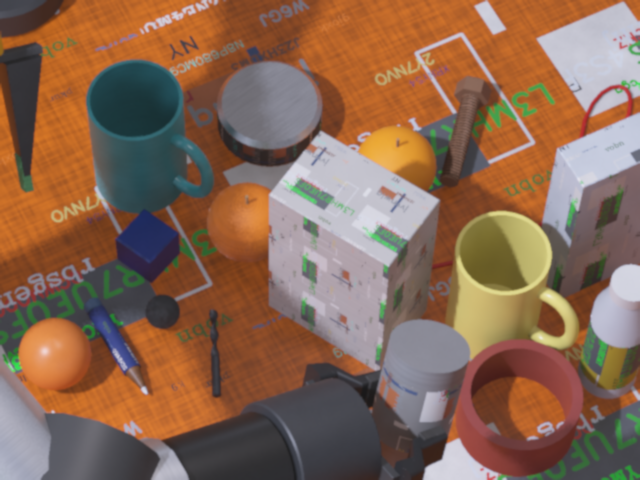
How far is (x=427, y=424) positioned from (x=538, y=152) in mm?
477

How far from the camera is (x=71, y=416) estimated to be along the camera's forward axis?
131.6cm

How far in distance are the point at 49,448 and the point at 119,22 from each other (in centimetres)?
68.5

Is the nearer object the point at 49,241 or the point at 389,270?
the point at 389,270

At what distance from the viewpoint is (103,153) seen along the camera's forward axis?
176.8cm

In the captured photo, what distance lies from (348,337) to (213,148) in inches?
8.54

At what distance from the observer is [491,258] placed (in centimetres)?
176.3

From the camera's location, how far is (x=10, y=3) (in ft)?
6.187

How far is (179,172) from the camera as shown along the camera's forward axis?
1.810 meters

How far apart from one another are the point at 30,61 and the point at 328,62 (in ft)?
1.336

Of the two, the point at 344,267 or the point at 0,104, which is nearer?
the point at 344,267

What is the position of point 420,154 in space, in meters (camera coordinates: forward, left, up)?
(1.796, -0.079, 0.067)

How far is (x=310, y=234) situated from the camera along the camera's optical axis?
1.652m

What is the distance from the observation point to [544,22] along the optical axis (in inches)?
75.95

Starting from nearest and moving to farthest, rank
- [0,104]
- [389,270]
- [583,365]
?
[389,270], [583,365], [0,104]

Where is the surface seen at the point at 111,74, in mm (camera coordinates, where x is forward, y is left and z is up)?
(1773, 161, 128)

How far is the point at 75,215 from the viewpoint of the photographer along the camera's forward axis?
1.827 m
